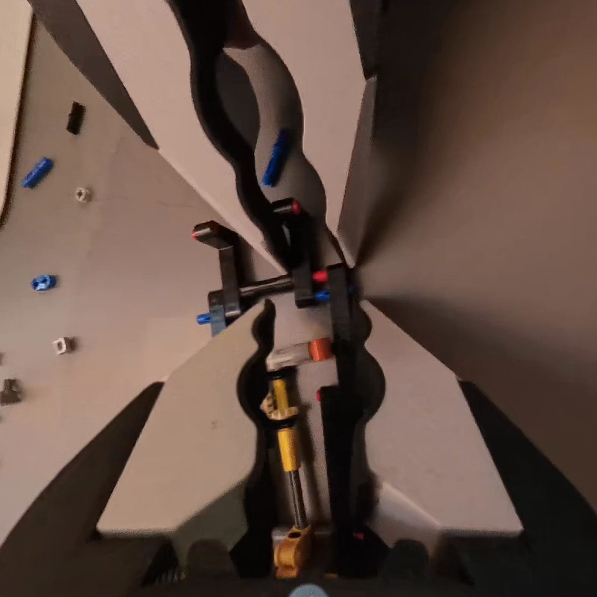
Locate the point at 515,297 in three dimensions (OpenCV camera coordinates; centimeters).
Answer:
(7.6, 0.1, 13.2)

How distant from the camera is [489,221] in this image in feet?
0.45

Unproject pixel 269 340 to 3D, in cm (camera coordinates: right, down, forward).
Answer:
(-1.0, 1.6, 13.1)

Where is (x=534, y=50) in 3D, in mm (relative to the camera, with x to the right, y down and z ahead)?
(81, -82, 139)

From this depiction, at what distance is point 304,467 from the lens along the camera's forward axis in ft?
0.51

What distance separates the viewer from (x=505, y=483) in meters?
0.06

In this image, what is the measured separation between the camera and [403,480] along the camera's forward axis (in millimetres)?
66

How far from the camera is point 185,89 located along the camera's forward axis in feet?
0.39

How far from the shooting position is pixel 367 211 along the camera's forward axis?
157mm

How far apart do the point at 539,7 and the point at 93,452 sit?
0.618 feet

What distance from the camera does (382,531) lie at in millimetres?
69

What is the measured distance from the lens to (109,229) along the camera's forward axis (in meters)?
0.22

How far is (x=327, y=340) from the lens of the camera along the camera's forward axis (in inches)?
5.84
